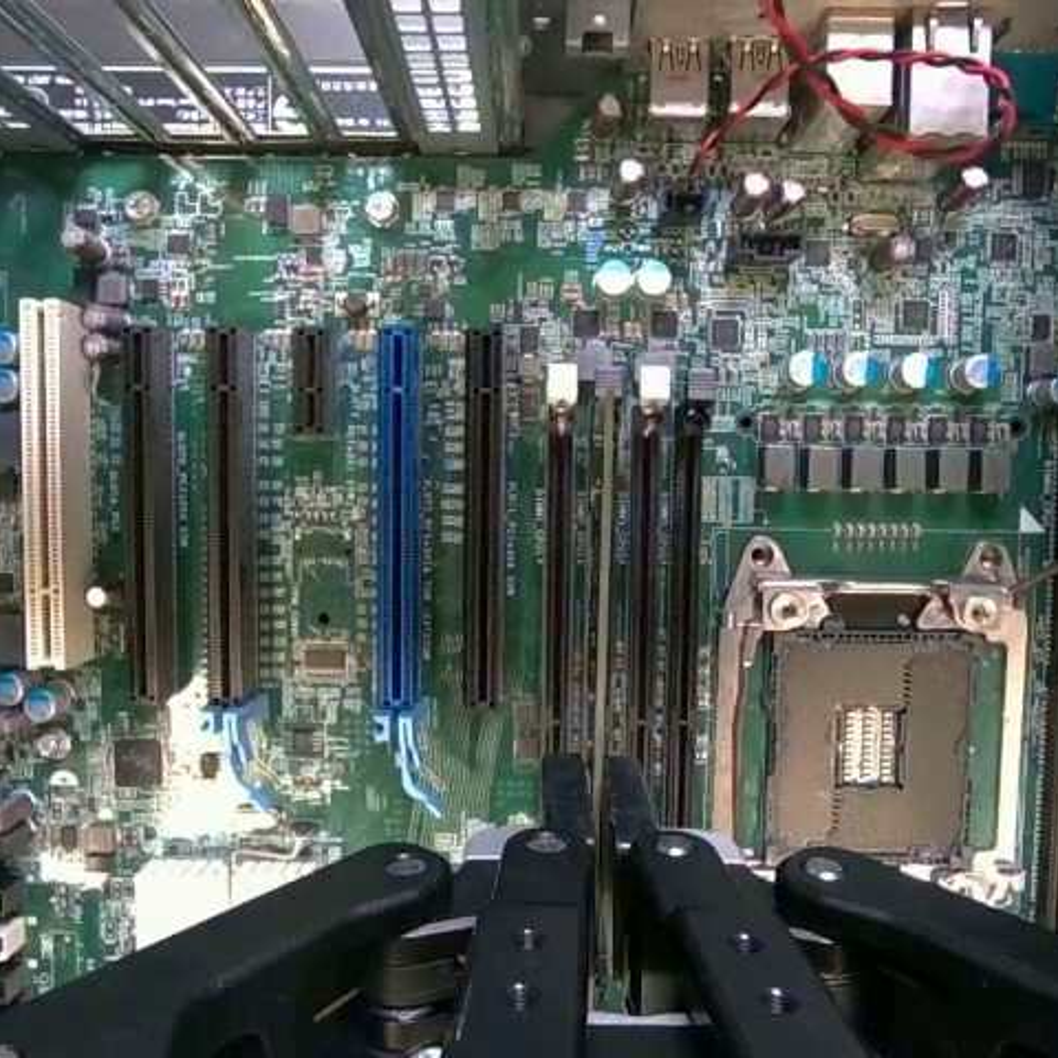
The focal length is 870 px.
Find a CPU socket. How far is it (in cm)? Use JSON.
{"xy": [878, 741], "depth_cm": 21.5}
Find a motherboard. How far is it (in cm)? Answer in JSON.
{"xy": [327, 640], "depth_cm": 21.7}
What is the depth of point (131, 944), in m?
0.22
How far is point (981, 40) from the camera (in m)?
0.18
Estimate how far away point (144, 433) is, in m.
0.20
